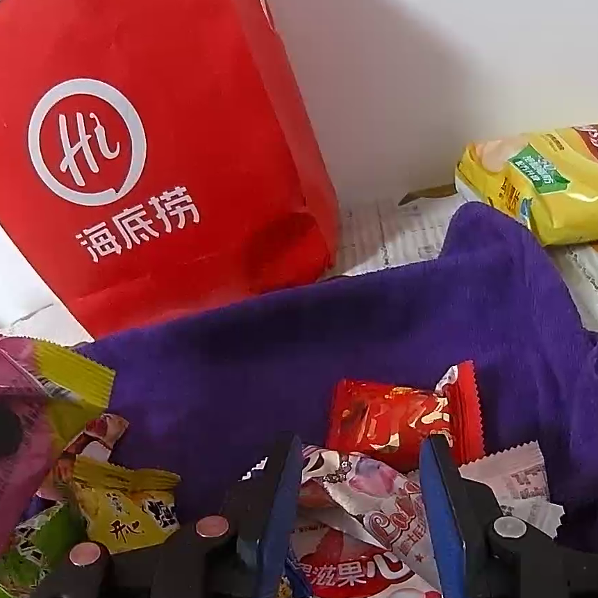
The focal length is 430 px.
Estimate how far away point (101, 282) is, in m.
0.270
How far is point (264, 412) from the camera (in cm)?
21.4
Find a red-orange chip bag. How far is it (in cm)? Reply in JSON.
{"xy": [385, 423], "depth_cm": 16.7}
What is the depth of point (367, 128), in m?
0.320
